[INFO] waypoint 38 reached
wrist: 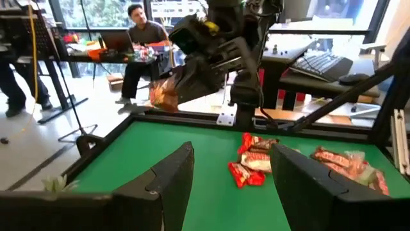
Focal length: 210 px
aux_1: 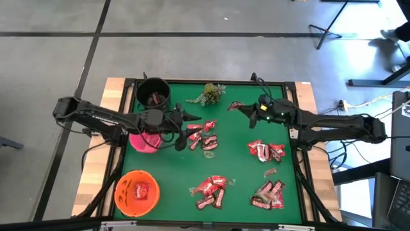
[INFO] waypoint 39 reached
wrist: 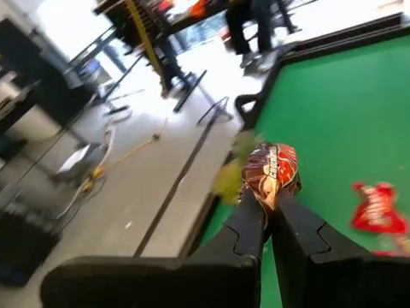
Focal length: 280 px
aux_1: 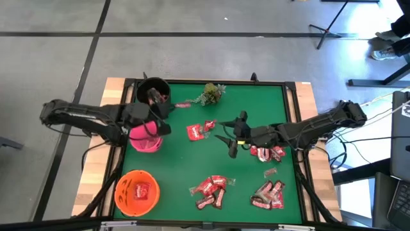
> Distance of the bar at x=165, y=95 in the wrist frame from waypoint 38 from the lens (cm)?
Around 26.9 cm.
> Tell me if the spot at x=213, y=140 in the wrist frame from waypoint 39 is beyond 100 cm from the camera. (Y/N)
Y
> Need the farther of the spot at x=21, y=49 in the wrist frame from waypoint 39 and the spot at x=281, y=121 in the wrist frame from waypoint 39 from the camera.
My answer is the spot at x=21, y=49 in the wrist frame from waypoint 39.
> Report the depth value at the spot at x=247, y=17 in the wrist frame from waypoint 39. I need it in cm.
The camera is 247.0 cm from the spot at x=247, y=17 in the wrist frame from waypoint 39.
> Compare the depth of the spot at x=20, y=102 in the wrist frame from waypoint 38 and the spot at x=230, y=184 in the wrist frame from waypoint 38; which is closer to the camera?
The spot at x=230, y=184 in the wrist frame from waypoint 38, by the look of it.
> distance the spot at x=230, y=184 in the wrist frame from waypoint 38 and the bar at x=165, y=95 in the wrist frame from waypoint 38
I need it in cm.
It comes to 26.3 cm.
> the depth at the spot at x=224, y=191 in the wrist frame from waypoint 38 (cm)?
Approximately 42.2 cm.
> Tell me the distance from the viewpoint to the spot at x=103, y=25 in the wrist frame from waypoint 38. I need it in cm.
Around 316.2 cm.
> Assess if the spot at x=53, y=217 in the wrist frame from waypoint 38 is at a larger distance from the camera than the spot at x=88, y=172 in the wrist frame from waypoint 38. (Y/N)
N
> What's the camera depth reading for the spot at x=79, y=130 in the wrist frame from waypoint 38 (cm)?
Around 225.9 cm.
